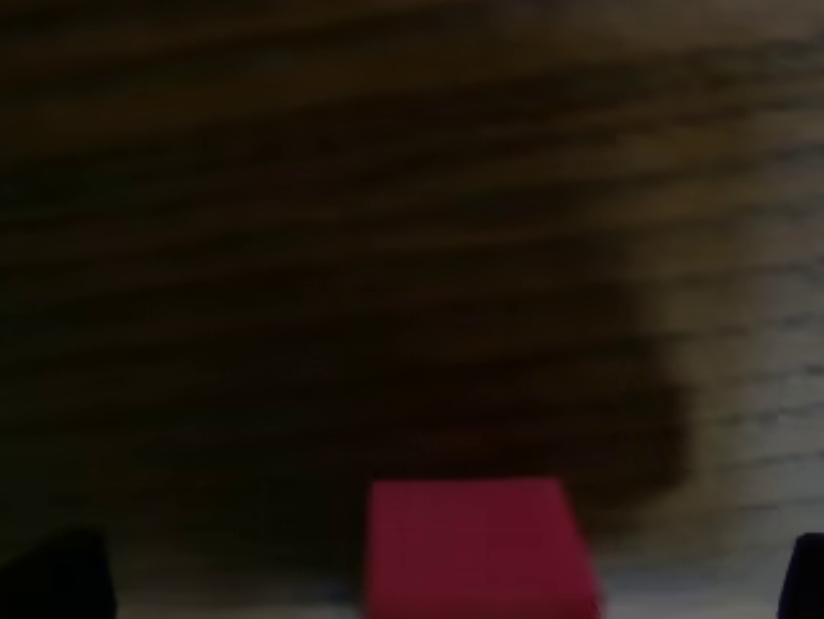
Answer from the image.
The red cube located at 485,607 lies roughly 0.022 m from the fingertips.
